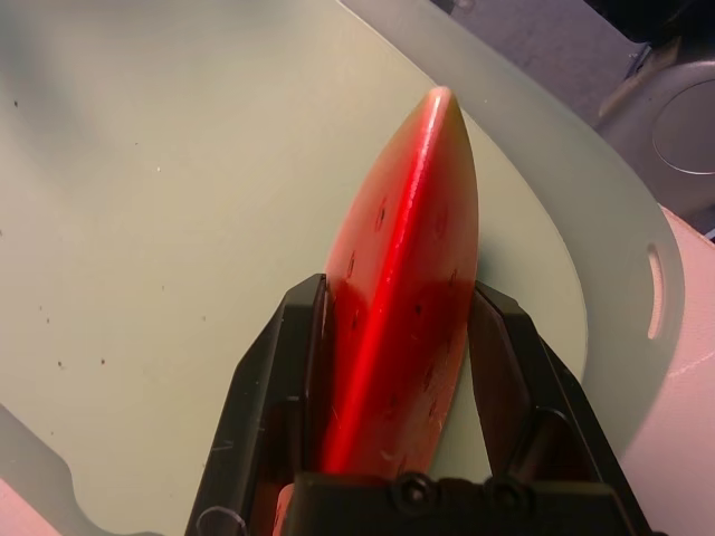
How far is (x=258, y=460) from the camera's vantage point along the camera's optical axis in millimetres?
71

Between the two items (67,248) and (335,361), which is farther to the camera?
(67,248)

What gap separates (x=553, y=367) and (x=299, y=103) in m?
0.103

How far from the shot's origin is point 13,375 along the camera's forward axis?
15.3 centimetres

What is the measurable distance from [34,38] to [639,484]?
0.240 meters

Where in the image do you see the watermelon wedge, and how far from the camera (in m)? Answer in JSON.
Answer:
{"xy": [402, 325], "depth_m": 0.089}

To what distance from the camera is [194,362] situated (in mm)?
143

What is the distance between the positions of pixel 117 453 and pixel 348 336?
10.7 centimetres

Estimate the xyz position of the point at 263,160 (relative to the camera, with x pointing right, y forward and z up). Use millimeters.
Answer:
(-30, 139, 35)

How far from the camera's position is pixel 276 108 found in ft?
0.451

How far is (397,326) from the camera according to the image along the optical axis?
87mm

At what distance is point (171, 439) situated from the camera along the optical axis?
0.144m

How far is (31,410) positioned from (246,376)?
0.379ft

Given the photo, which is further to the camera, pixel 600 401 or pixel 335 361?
pixel 600 401

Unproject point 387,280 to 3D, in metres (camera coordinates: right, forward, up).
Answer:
(0.006, 0.084, -0.002)

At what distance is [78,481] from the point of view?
0.489ft

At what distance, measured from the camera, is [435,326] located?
102 mm
